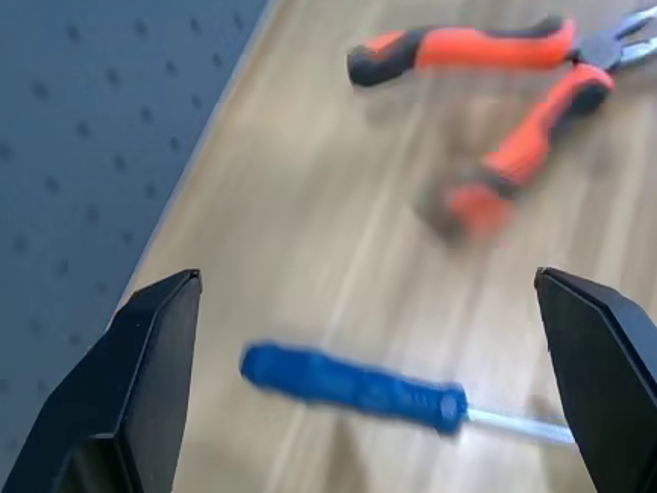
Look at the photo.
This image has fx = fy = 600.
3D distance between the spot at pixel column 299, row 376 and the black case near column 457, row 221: no black case in this image
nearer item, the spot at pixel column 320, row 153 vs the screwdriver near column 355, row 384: the screwdriver near column 355, row 384
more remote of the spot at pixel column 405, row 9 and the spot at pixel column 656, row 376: the spot at pixel column 405, row 9
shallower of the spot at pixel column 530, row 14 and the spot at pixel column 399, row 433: the spot at pixel column 399, row 433
